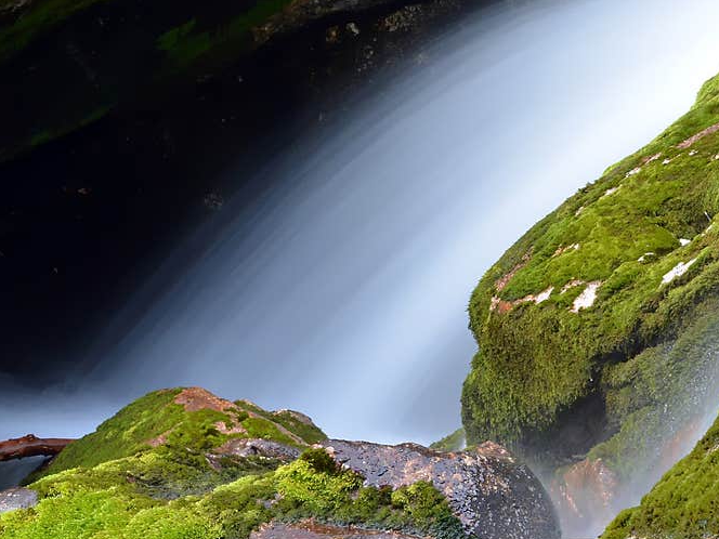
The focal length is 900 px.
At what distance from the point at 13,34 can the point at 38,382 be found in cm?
1374

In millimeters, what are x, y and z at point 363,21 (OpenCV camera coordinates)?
(127, -8455, 30660)

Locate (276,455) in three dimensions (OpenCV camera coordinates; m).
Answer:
(-1.45, 3.25, 15.78)

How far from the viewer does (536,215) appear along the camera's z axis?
30.3 metres

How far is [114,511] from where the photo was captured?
11163 mm

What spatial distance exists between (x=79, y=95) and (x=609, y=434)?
62.3ft

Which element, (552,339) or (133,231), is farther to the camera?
(133,231)

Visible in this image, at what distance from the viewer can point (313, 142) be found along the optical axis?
110ft

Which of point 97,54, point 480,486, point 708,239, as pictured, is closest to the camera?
point 480,486

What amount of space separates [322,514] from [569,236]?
33.2 ft

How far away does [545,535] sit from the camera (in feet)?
41.3

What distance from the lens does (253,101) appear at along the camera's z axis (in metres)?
31.3

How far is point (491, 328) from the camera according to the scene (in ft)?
62.1

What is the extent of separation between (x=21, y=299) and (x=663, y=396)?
2377 centimetres

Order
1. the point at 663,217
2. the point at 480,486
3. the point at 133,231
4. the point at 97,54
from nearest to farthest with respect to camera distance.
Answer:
the point at 480,486
the point at 663,217
the point at 97,54
the point at 133,231

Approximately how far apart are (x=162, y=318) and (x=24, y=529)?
22.7 meters

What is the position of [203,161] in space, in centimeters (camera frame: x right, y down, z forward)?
(-558, -384, 3212)

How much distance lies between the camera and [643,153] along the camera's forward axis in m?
21.2

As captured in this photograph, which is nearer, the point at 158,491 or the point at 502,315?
the point at 158,491

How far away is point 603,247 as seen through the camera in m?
17.6

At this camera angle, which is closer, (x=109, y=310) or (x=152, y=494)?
(x=152, y=494)

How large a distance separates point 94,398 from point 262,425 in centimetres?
1636

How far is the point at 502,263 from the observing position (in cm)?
2134
